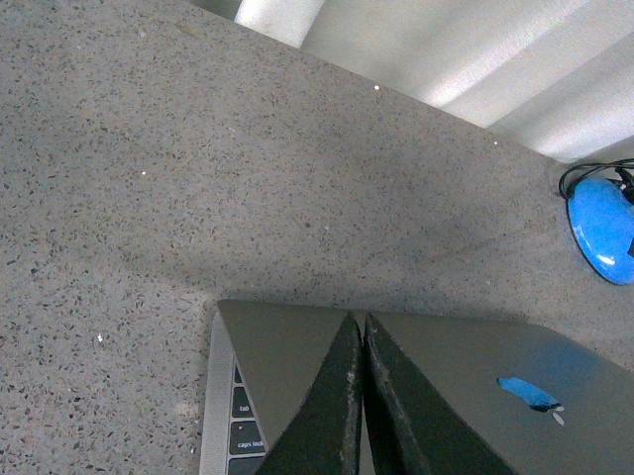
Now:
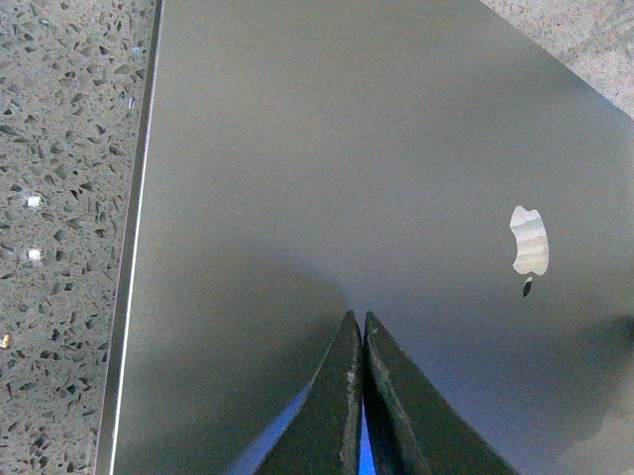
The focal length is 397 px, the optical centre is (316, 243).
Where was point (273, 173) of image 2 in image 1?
out of view
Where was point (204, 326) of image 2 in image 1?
out of view
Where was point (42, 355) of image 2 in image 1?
out of view
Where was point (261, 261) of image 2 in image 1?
out of view
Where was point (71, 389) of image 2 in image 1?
out of view
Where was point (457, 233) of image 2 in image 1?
out of view
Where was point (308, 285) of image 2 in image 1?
out of view
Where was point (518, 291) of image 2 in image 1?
out of view
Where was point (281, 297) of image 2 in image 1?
out of view
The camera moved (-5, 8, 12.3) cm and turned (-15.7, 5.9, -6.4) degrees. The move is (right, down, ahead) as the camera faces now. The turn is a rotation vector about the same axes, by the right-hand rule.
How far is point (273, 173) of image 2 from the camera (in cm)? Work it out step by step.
Same point in image 1: out of view, so can't triangulate
Depth: about 9.6 cm
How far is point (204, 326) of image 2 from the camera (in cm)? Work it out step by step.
Same point in image 1: out of view, so can't triangulate
Depth: about 8.8 cm
